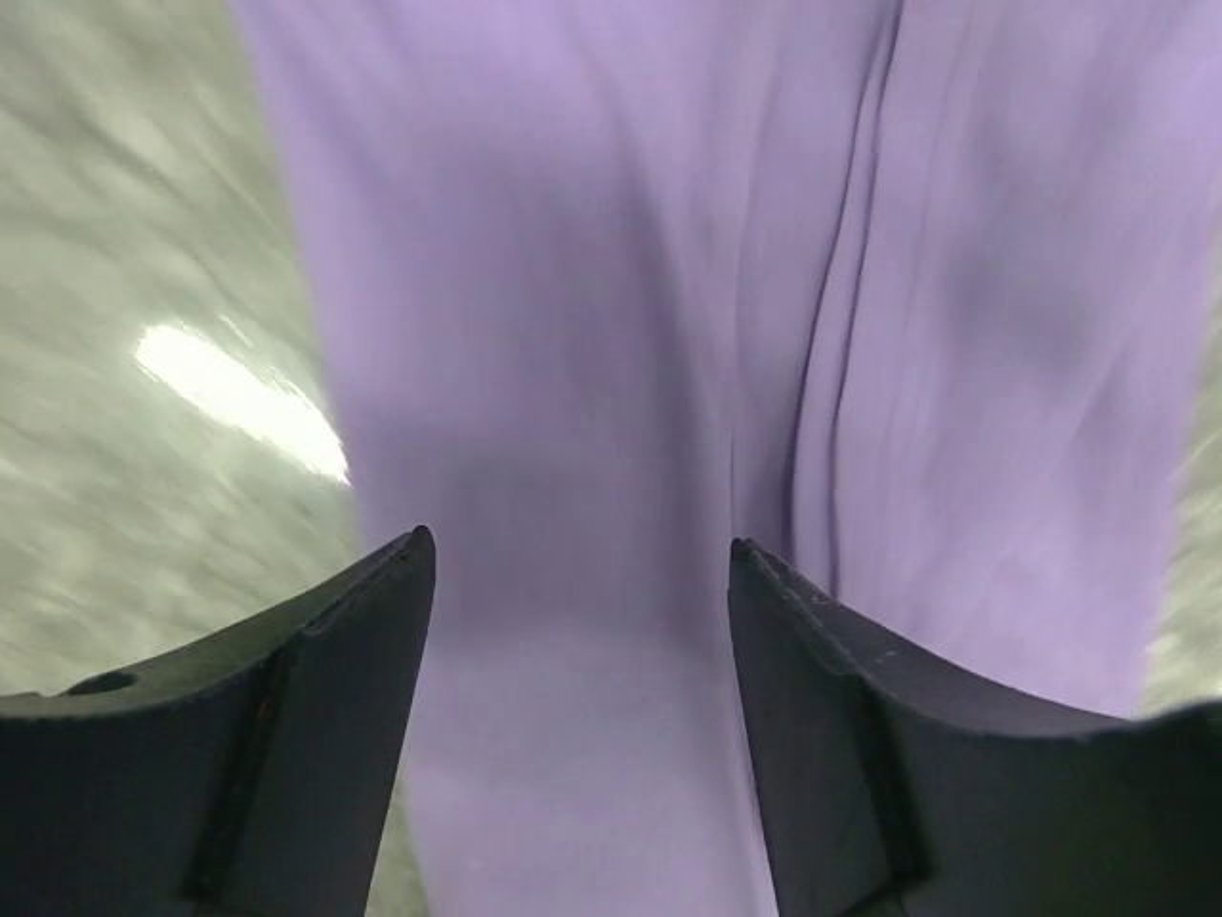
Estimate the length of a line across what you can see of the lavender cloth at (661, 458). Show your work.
True size ≈ 21.4 cm
Edge pixels: (350, 458), (1177, 458)
Size in pixels = 1177 - 350 = 827 px
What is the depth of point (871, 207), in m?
0.167
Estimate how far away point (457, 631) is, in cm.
18.8
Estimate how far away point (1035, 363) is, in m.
0.184
